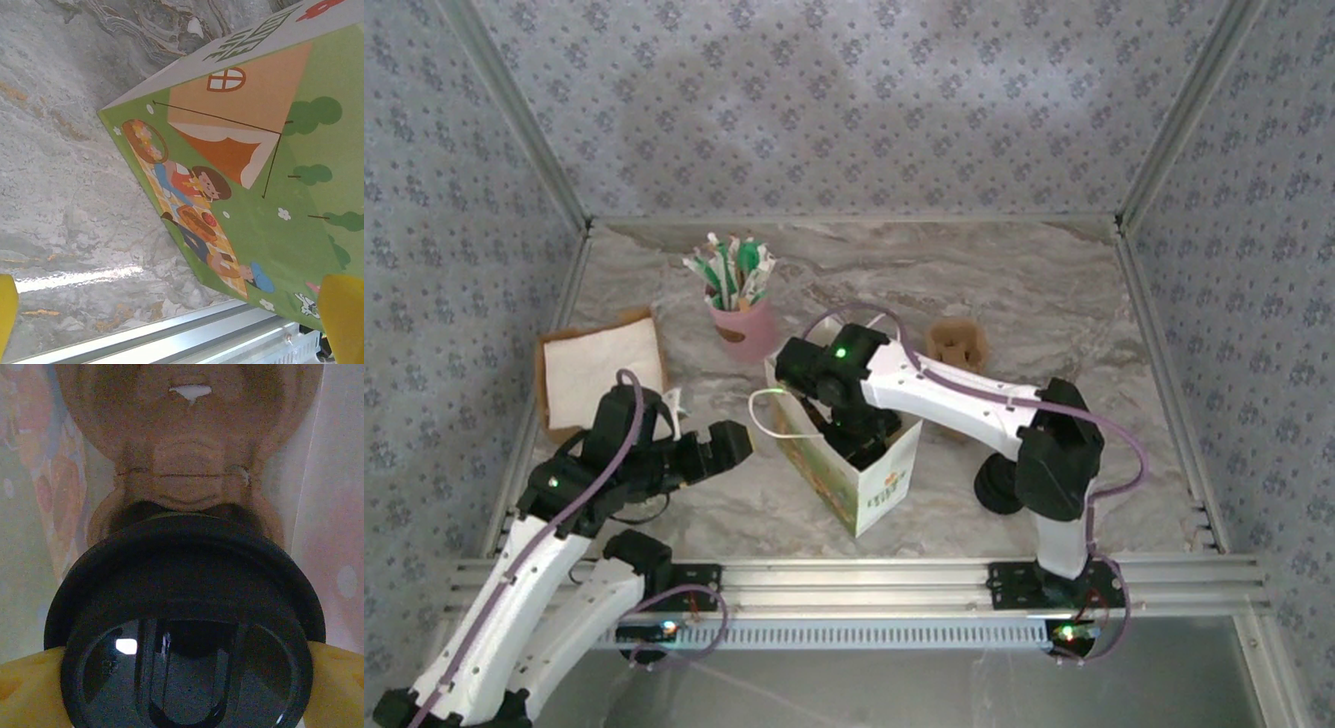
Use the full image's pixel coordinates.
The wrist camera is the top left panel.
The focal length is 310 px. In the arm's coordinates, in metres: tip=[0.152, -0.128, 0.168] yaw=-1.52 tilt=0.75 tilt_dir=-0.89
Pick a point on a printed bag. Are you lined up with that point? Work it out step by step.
Printed bag: at (261, 184)
Spot straight below the gripper: (32, 218)
Offset right in the picture: about 0.080 m
Offset up in the picture: about 0.028 m
Picture right, in the arm's axes = (cos(yaw), sin(yaw)) = (cos(-1.52), sin(-1.52)) = (0.051, -0.999)
Picture up, in the arm's axes = (-sin(yaw), cos(yaw)) = (0.999, 0.051)
Move = offset right * picture right + offset up * picture up = 0.080 * (0.051, -0.999) + 0.028 * (0.999, 0.051) = (0.032, -0.078) m
Target = tip + move = (0.152, -0.128) + (0.032, -0.078) = (0.184, -0.206) m
Distance to move = sqrt(0.032^2 + (-0.078)^2) = 0.084 m
Lined up (within 0.02 m)? 0.084 >= 0.02, so no
